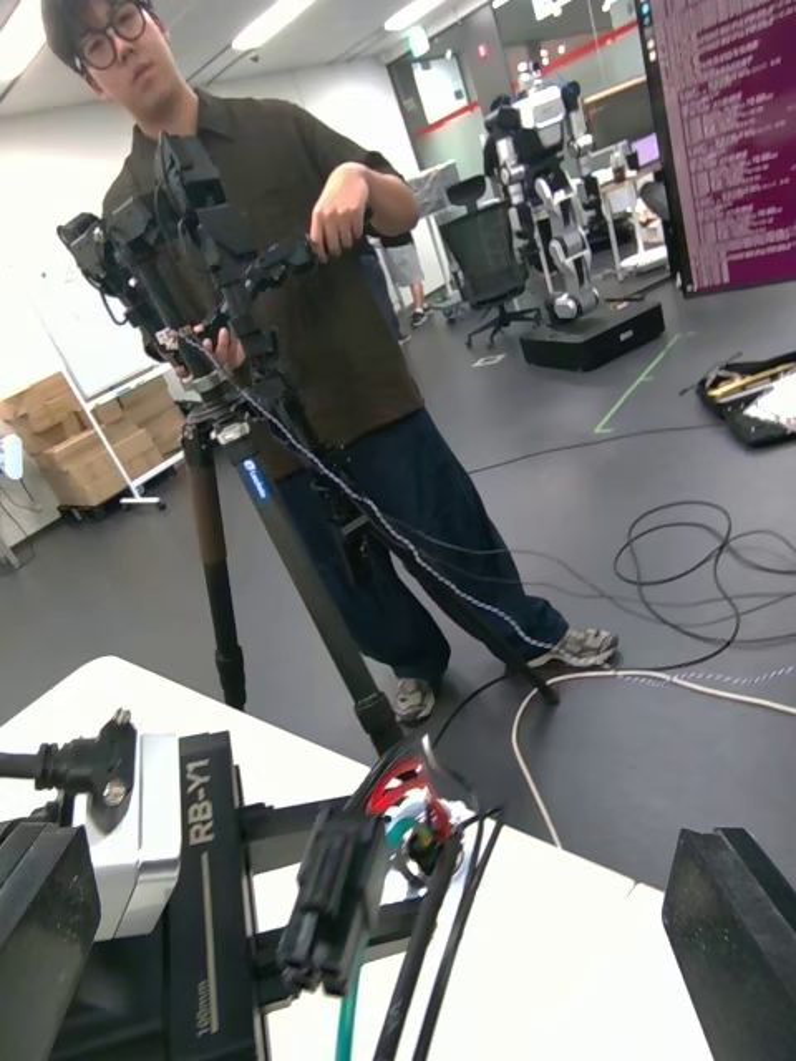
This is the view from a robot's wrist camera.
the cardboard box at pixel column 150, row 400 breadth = 23.3 centimeters.
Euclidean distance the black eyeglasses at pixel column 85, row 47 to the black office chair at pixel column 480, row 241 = 377.7 centimeters.
